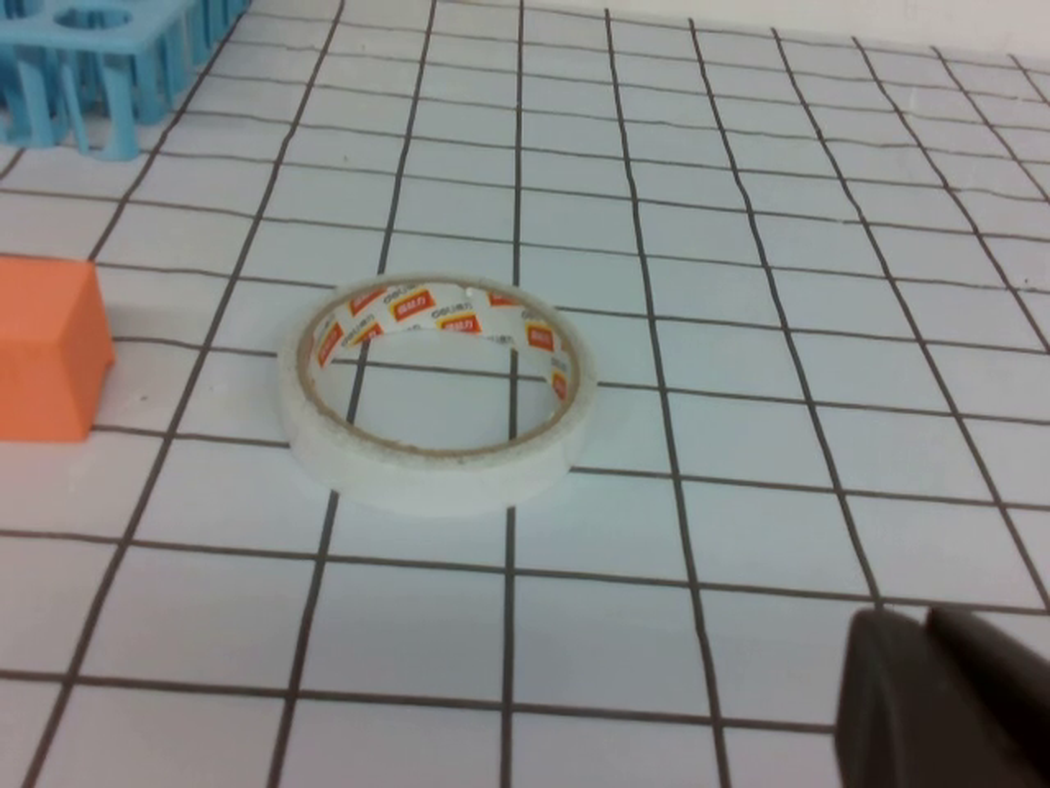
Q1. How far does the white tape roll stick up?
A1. Its top is 0.019 m up.

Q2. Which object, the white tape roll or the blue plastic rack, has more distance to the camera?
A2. The blue plastic rack is more distant.

